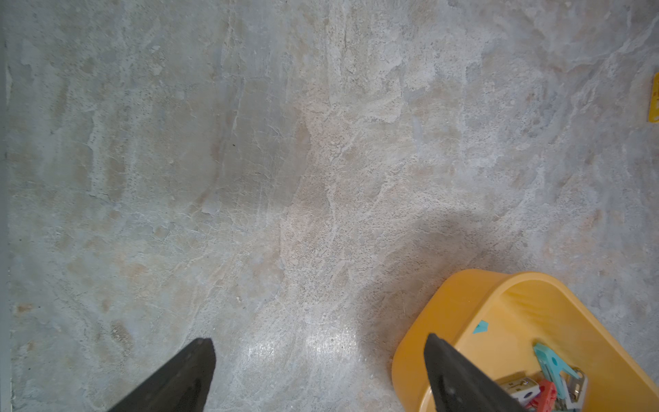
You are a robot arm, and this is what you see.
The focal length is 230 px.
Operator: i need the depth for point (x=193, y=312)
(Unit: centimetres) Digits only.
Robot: 19.0
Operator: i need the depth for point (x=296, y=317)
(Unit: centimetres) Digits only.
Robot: 20.3
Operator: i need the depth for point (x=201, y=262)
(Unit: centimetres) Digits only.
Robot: 19.0
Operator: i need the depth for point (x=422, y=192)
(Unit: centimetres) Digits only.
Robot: 22.2
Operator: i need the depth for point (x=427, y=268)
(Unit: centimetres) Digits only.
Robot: 22.4
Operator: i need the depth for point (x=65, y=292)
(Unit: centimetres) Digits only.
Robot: 17.6
